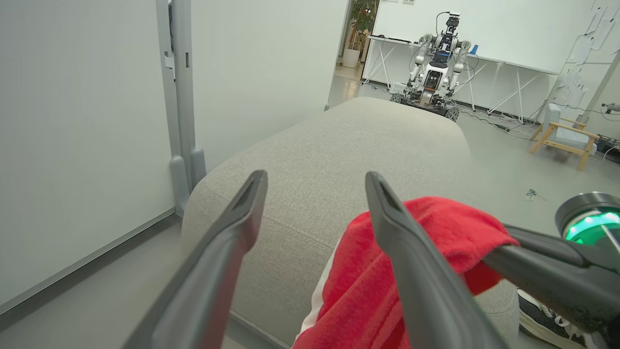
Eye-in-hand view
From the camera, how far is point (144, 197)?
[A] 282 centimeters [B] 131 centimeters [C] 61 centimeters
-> C
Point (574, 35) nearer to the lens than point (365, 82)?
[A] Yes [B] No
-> A
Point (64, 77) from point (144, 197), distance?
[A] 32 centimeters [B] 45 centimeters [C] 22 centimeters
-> A
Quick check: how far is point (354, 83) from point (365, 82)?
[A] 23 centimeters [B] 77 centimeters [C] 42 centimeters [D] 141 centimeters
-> A
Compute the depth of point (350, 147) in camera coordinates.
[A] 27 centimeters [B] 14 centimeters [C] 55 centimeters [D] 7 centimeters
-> C
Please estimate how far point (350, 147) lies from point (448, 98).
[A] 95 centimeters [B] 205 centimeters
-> B
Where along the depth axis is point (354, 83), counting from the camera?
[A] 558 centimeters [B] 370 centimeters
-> B
